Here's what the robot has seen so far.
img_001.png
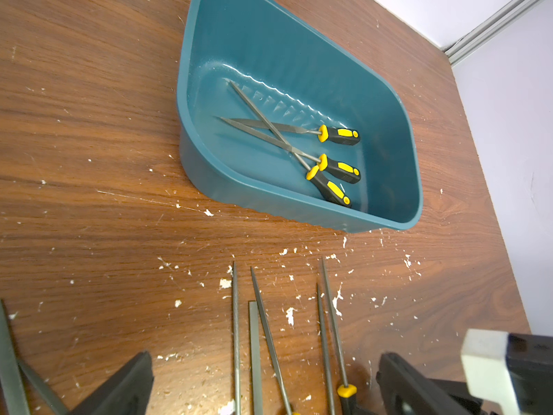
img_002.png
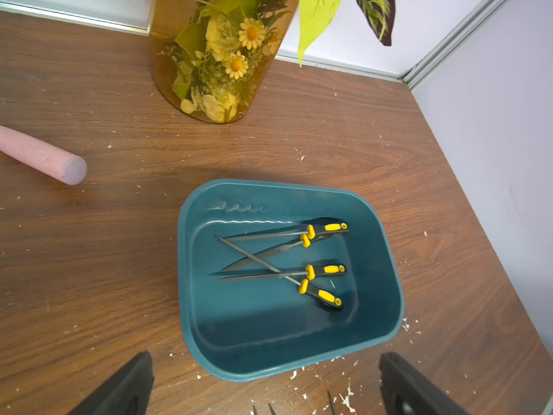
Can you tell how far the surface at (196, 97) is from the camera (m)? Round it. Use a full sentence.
From the lens, the surface at (196, 97) is about 0.30 m away.

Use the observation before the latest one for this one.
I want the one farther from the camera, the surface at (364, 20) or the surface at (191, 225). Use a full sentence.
Of the surface at (364, 20) and the surface at (191, 225), the one farther from the camera is the surface at (364, 20).

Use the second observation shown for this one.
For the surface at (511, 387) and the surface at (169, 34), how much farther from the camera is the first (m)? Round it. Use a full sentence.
The range offset of the surface at (511, 387) beyond the surface at (169, 34) is 0.15 m.

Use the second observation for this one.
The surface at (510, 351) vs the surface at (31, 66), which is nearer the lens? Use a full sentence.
The nearer to the camera, of the surface at (510, 351) and the surface at (31, 66), is the surface at (31, 66).

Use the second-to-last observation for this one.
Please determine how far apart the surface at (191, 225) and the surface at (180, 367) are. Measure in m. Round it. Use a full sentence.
Measured in 3D, the distance from the surface at (191, 225) to the surface at (180, 367) is 0.10 m.

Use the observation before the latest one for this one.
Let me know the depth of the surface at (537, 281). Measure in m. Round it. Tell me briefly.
The surface at (537, 281) is at a depth of 0.50 m.

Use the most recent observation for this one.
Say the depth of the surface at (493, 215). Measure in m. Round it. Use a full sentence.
Looking through the camera, the surface at (493, 215) is about 0.57 m away.

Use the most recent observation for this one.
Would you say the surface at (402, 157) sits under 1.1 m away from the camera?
Yep

